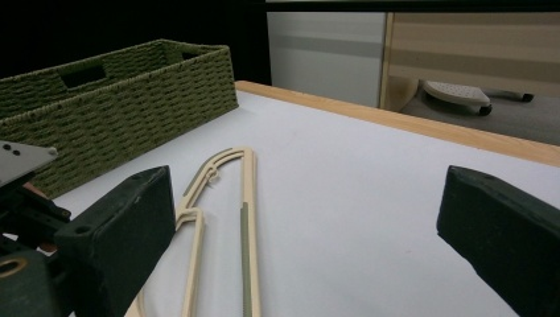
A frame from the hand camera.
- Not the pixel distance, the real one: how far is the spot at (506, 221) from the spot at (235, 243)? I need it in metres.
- 0.260 m
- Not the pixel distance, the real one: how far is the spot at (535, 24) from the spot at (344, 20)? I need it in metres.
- 0.766 m
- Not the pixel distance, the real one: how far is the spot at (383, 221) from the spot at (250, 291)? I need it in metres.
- 0.154 m
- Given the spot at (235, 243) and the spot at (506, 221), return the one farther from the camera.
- the spot at (235, 243)
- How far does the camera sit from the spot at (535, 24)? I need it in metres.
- 1.044 m
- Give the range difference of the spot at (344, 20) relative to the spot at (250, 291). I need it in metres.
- 1.214 m
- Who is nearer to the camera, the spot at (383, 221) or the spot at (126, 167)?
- the spot at (383, 221)
